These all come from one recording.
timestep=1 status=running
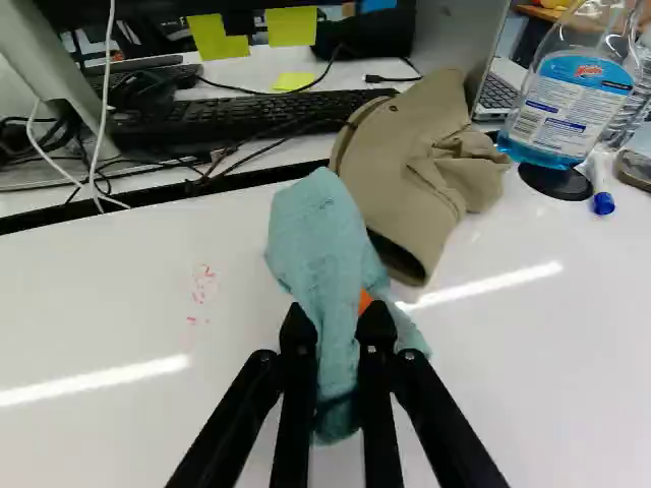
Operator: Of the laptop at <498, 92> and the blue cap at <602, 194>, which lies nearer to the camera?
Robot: the blue cap
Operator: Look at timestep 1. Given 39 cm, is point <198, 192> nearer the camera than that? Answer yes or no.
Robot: yes
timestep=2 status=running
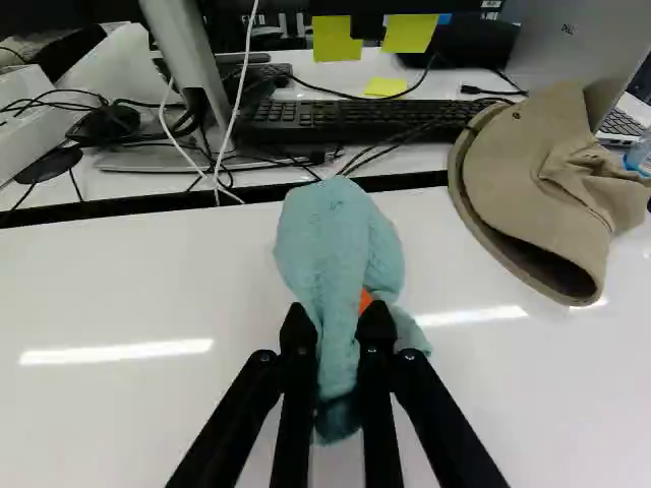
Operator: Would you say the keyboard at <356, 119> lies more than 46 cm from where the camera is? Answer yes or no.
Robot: no
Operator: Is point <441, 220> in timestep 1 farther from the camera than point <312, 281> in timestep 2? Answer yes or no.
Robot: yes
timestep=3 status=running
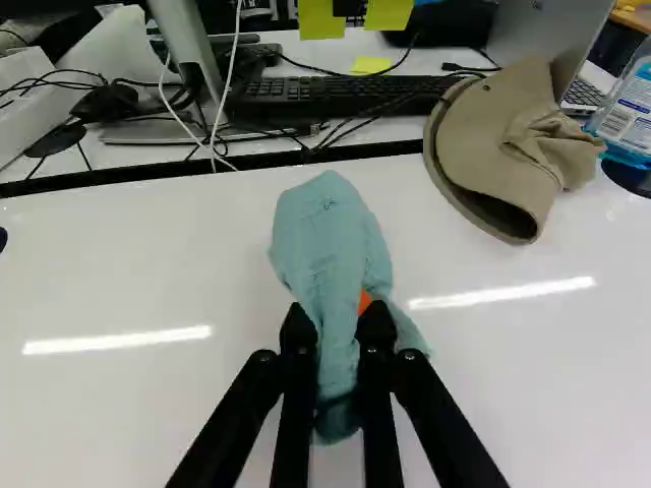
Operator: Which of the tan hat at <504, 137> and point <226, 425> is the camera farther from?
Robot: the tan hat at <504, 137>
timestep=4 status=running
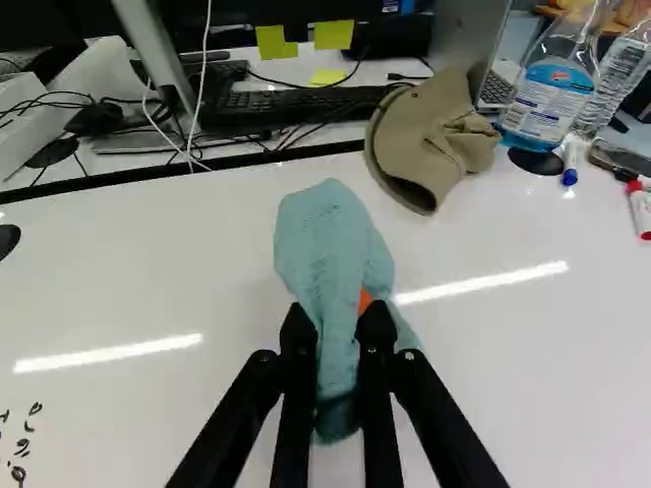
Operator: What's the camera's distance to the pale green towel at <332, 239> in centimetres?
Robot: approximately 13.0 cm
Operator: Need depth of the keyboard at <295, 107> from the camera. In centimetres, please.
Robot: approximately 43.6 cm
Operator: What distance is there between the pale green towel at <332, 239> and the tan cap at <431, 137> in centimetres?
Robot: approximately 33.9 cm
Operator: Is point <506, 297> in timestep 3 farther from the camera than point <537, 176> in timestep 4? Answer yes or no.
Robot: no
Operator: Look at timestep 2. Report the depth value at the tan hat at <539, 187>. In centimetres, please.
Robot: approximately 26.9 cm
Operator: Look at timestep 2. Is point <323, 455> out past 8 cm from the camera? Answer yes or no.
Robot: yes
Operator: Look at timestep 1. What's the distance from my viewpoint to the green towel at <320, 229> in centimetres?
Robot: approximately 13.6 cm
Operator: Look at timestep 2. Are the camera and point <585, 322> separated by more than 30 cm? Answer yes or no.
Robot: no
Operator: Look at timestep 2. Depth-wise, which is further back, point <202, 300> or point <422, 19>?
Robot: point <422, 19>
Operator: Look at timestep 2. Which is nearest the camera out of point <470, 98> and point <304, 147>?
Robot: point <304, 147>
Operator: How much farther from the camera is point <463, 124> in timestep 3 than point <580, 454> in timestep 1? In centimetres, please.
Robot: 19.6 cm
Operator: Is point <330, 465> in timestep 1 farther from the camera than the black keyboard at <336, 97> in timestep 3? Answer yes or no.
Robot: no
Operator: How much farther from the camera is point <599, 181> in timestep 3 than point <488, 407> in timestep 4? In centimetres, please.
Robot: 11.0 cm
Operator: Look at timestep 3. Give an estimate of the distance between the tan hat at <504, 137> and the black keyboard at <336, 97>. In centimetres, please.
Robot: approximately 23.8 cm
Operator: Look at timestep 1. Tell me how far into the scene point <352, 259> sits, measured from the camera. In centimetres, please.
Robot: approximately 12.8 cm
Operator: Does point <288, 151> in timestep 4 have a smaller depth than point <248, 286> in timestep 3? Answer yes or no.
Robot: no
